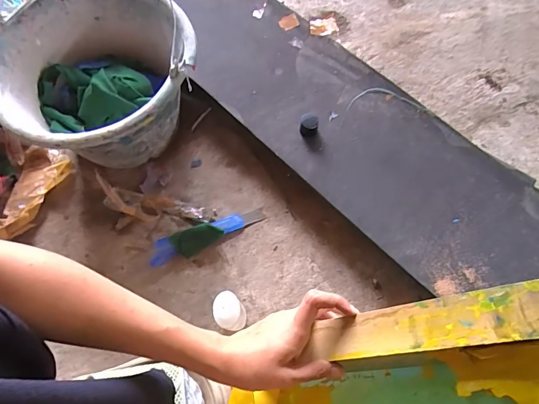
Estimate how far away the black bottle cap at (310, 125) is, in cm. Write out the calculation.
Edge pixels: (309, 113), (309, 137)
Real span across the view ≈ 3.4 cm
Apparent span = 137 - 113 = 24 px
Focal length ≈ 390 px
Depth = focal length × real span / apparent span = 390 × 3.4 / 24 = 55.2 cm
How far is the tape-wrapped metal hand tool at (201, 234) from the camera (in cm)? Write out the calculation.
Edge pixels: (152, 255), (266, 216)
Real span across the view ≈ 16.4 cm
Apparent span = √((266 - 152)² + (255 - 216)²) = 120 px
Depth = focal length × real span / apparent span = 390 × 16.4 / 120 = 53.3 cm
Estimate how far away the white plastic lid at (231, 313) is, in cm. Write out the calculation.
Edge pixels: (229, 290), (229, 331)
Real span across the view ≈ 4.4 cm
Apparent span = 331 - 290 = 41 px
Depth = focal length × real span / apparent span = 390 × 4.4 / 41 = 41.9 cm
